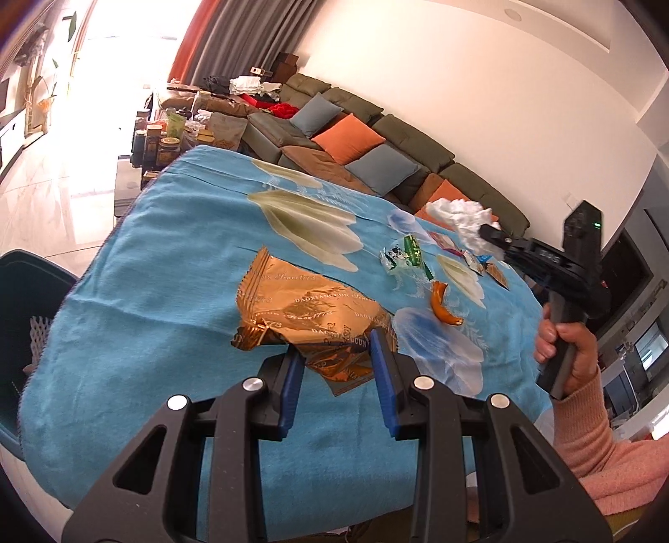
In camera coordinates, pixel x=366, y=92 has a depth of 209 cm.
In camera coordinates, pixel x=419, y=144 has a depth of 168 cm.
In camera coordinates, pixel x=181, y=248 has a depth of 19 cm.
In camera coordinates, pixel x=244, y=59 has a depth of 240 cm.
